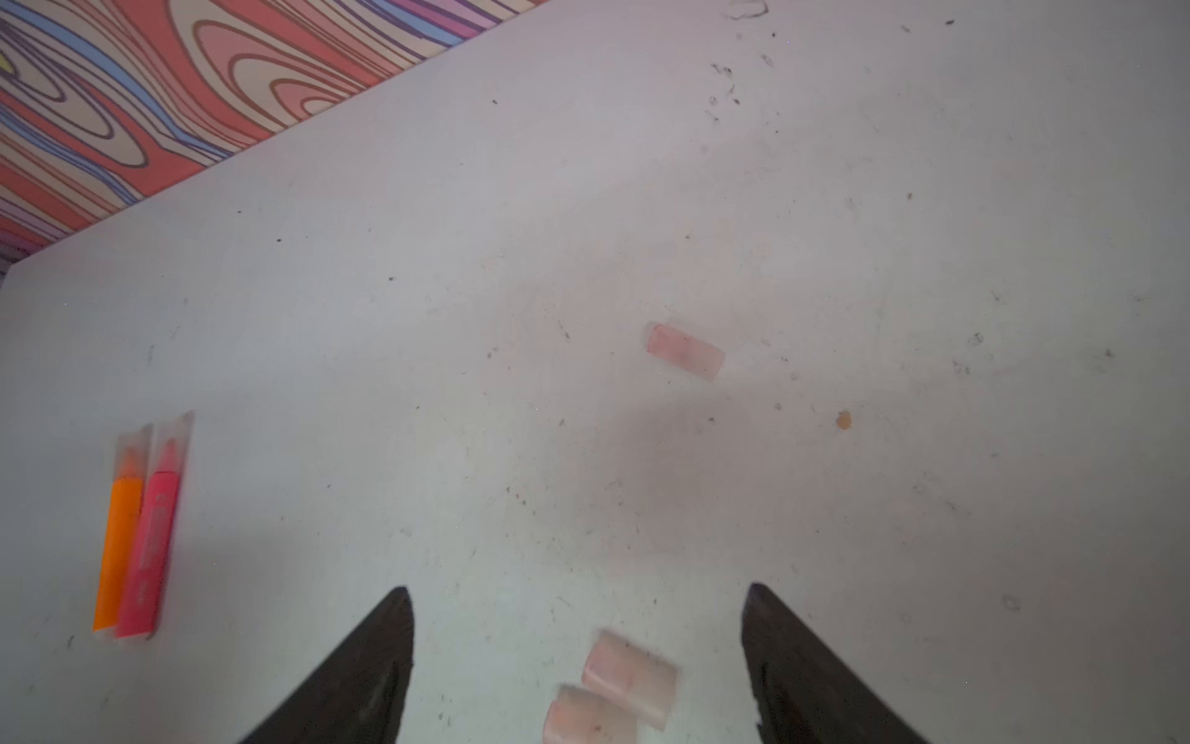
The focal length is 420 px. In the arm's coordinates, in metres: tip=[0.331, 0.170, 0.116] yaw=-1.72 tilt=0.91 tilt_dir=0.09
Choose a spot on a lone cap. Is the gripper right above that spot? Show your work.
Lone cap: pixel (684, 351)
Where the gripper would land: (645, 589)
Offset right in the picture ≈ 0.027 m
Offset up in the picture ≈ 0.107 m
Picture right, in the arm's axes = (cos(yaw), sin(yaw)) = (cos(-1.72), sin(-1.72)) = (-0.149, -0.989)
Picture up, in the arm's axes = (-sin(yaw), cos(yaw)) = (0.989, -0.149)
Move = offset right · picture right + offset up · picture up = 0.027 · (-0.149, -0.989) + 0.107 · (0.989, -0.149) = (0.102, -0.043) m
Target = tip + move = (0.331, 0.170) + (0.102, -0.043) = (0.433, 0.127) m
Length of the move = √(0.102² + (-0.043)²) = 0.111 m
Lined up (within 0.02 m)? 0.111 ≥ 0.02, so no
